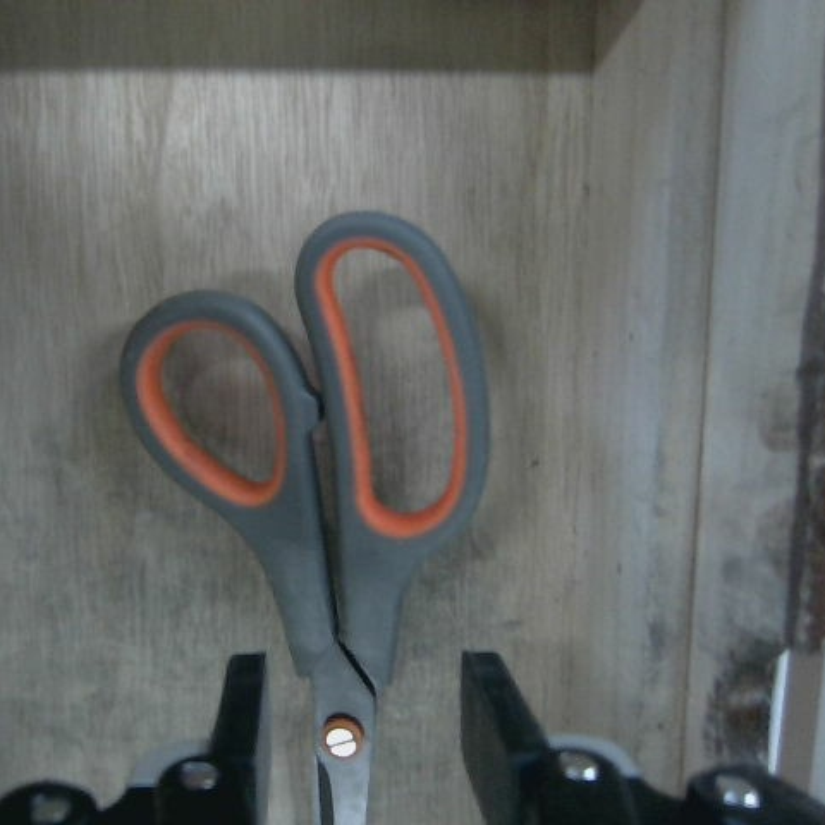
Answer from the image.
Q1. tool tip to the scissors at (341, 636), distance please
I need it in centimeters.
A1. 3.8 cm

